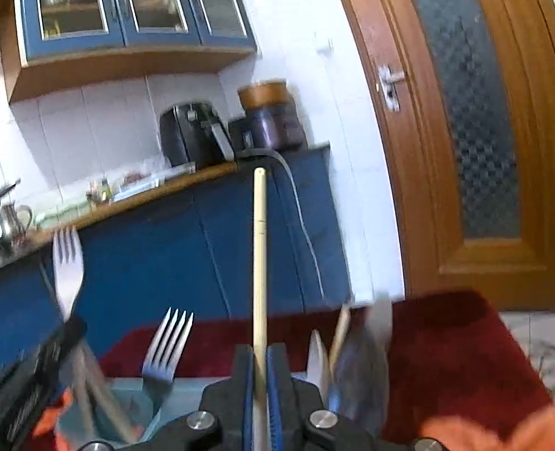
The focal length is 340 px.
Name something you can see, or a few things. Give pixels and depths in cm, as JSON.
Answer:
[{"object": "single pale chopstick", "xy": [259, 271], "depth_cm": 14.0}, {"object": "holder", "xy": [133, 399], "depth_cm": 21.5}, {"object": "metal fork", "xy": [166, 343], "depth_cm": 22.0}]

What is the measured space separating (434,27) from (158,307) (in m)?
1.321

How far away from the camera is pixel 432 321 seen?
36.9cm

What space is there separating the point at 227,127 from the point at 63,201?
758 mm

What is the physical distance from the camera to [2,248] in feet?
2.753

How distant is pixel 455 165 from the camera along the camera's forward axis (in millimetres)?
1150

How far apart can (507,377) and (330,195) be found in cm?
134.3

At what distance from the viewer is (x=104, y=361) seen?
0.439m

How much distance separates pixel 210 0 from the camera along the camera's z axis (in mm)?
1291

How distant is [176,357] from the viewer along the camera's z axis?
21.2cm

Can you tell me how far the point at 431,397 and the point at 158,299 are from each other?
0.744 metres

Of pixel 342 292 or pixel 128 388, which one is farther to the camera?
pixel 342 292

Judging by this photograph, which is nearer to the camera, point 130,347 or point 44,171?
point 130,347

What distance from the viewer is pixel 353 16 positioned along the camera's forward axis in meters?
1.150

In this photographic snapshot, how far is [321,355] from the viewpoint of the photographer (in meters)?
0.166

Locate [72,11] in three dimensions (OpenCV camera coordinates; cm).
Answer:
(-65.7, -74.9, 82.4)

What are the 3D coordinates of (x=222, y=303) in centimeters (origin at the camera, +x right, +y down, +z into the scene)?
(-16.7, 23.7, 101.9)

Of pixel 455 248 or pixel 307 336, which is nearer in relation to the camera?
pixel 307 336
